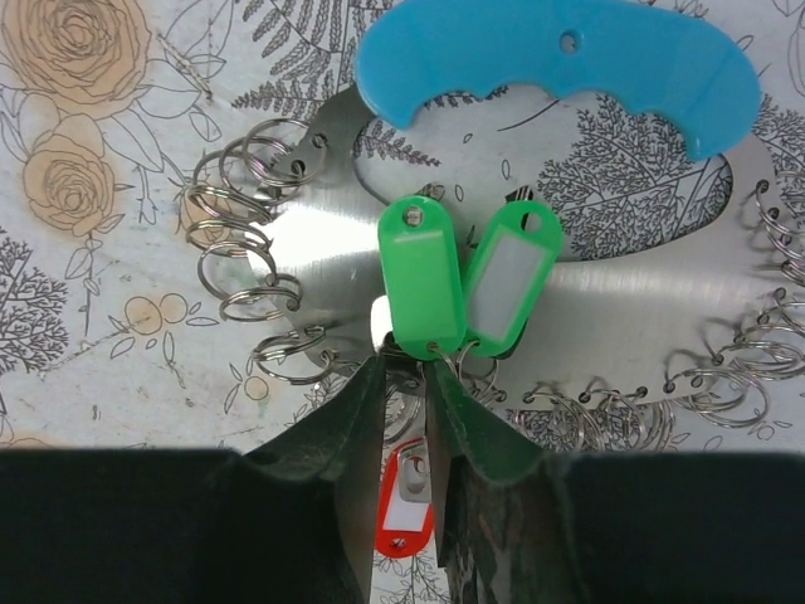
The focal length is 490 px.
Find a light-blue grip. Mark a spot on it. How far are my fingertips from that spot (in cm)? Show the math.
Where the fingertips would meet: pixel (404, 369), depth: about 14.9 cm
Light-blue grip: pixel (667, 63), depth: about 13.7 cm
Ahead = object depth - fingertip depth = 13.7 - 14.9 = -1.2 cm
Right of the fingertips: about 7.4 cm
Down from the fingertips: about -8.7 cm
Total distance = sqrt(ahead^2 + right^2 + down^2) = sqrt((-1.2)^2 + 7.4^2 + (-8.7)^2) = 11.5 cm
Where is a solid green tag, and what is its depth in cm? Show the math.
Pixel: (415, 227)
Opposite edges: (385, 282), (459, 272)
Size in the image = sqrt((459 - 385)^2 + (282 - 272)^2) = 75 px
Physical size: about 2.2 cm
Depth = focal length * physical size / size in the image = 490 * 2.2 / 75 = 14.4 cm
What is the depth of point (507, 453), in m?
0.077
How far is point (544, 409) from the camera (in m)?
0.170
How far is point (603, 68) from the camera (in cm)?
13.7
